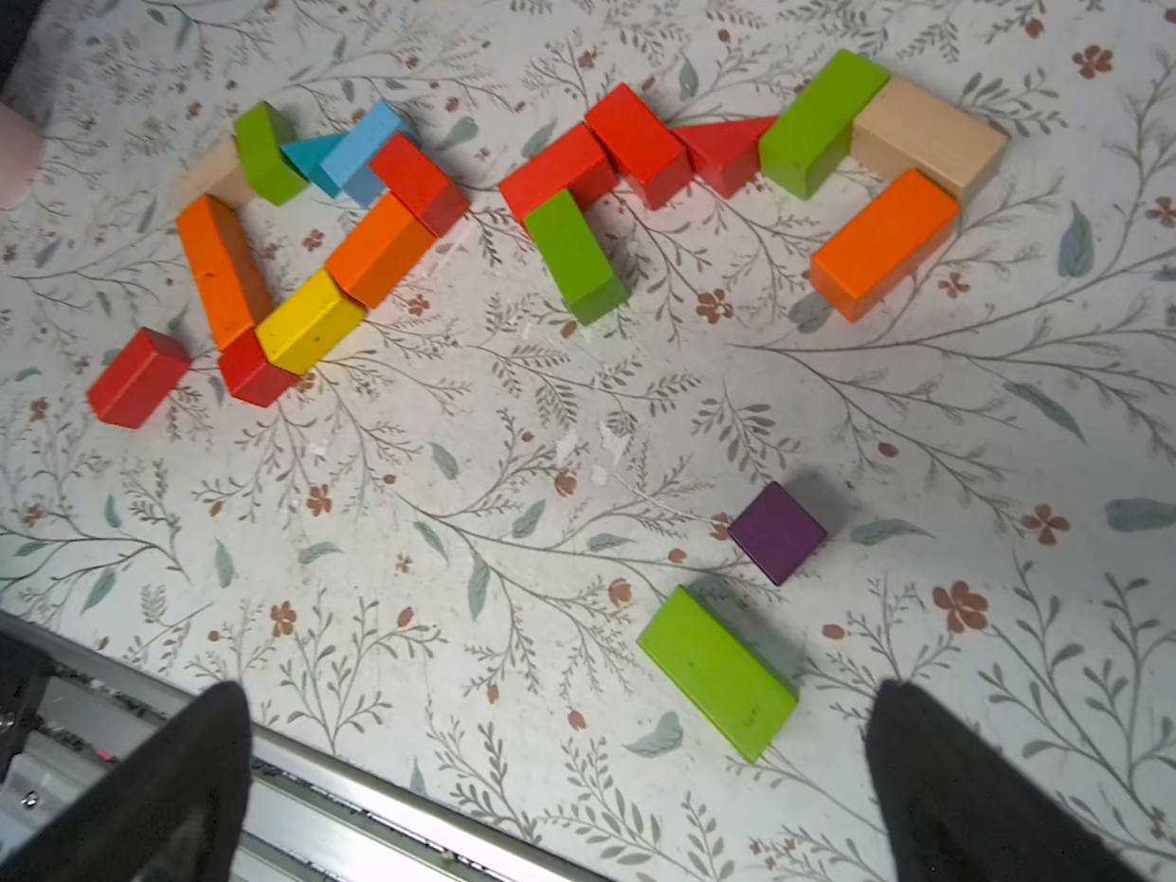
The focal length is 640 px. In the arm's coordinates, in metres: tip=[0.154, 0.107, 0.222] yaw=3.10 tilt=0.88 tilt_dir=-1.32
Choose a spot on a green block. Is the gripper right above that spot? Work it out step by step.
Green block: at (715, 671)
Where the gripper would land: (724, 659)
Offset right in the image ≈ -0.004 m
Offset up in the image ≈ -0.004 m
Image right, in the arm's axes = (cos(yaw), sin(yaw)) = (cos(3.10), sin(3.10)) = (-0.999, 0.042)
Image up, in the arm's axes = (-sin(yaw), cos(yaw)) = (-0.042, -0.999)
Move = offset right × image right + offset up × image up = -0.004 × (-0.999, 0.042) + (-0.004) × (-0.042, -0.999) = (0.004, 0.004) m
Goal = tip + move = (0.154, 0.107) + (0.004, 0.004) = (0.158, 0.111) m
Distance to move = √(0.004² + 0.004²) = 0.006 m
Lined up (within 0.02 m)? 0.006 < 0.02, so yes
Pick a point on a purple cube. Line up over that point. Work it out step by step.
Purple cube: at (779, 532)
Where the gripper would land: (724, 659)
Offset right in the image ≈ 0.026 m
Offset up in the image ≈ 0.046 m
Image right, in the arm's axes = (cos(yaw), sin(yaw)) = (cos(3.10), sin(3.10)) = (-0.999, 0.042)
Image up, in the arm's axes = (-sin(yaw), cos(yaw)) = (-0.042, -0.999)
Move = offset right × image right + offset up × image up = 0.026 × (-0.999, 0.042) + 0.046 × (-0.042, -0.999) = (-0.028, -0.045) m
Goal = tip + move = (0.154, 0.107) + (-0.028, -0.045) = (0.126, 0.062) m
Distance to move = √((-0.028)² + (-0.045)²) = 0.053 m
Lined up already (within 0.02 m)? 0.053 ≥ 0.02, so no
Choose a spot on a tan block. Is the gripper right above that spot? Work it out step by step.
Tan block: at (912, 130)
Where the gripper would land: (724, 659)
Offset right in the image ≈ 0.103 m
Offset up in the image ≈ 0.212 m
Image right, in the arm's axes = (cos(yaw), sin(yaw)) = (cos(3.10), sin(3.10)) = (-0.999, 0.042)
Image up, in the arm's axes = (-sin(yaw), cos(yaw)) = (-0.042, -0.999)
Move = offset right × image right + offset up × image up = 0.103 × (-0.999, 0.042) + 0.212 × (-0.042, -0.999) = (-0.112, -0.207) m
Goal = tip + move = (0.154, 0.107) + (-0.112, -0.207) = (0.042, -0.100) m
Distance to move = √((-0.112)² + (-0.207)²) = 0.235 m
Lined up (within 0.02 m)? 0.235 ≥ 0.02, so no
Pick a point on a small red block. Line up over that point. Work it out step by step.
Small red block: at (147, 367)
Where the gripper would land: (724, 659)
Offset right in the image ≈ -0.358 m
Offset up in the image ≈ 0.157 m
Image right, in the arm's axes = (cos(yaw), sin(yaw)) = (cos(3.10), sin(3.10)) = (-0.999, 0.042)
Image up, in the arm's axes = (-sin(yaw), cos(yaw)) = (-0.042, -0.999)
Move = offset right × image right + offset up × image up = -0.358 × (-0.999, 0.042) + 0.157 × (-0.042, -0.999) = (0.351, -0.172) m
Goal = tip + move = (0.154, 0.107) + (0.351, -0.172) = (0.505, -0.065) m
Distance to move = √(0.351² + (-0.172)²) = 0.391 m
Lined up already (within 0.02 m)? 0.391 ≥ 0.02, so no
